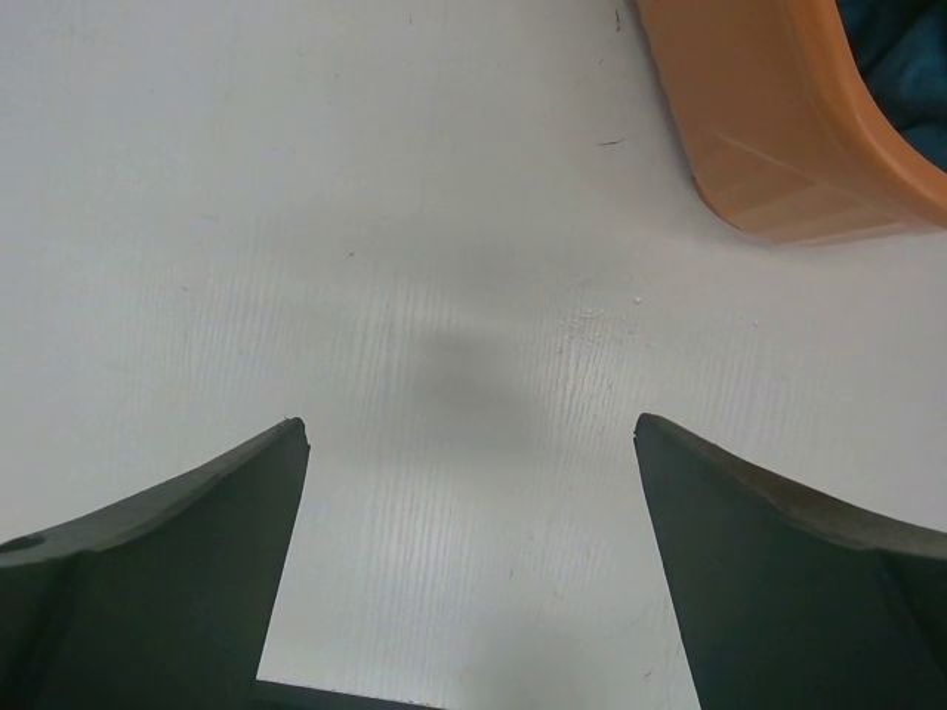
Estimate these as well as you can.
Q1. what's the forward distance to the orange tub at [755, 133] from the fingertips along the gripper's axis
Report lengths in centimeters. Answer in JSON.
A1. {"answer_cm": 12.5}

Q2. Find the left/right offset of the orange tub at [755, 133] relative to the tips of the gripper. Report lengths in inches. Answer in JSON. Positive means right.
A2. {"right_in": 4.4}

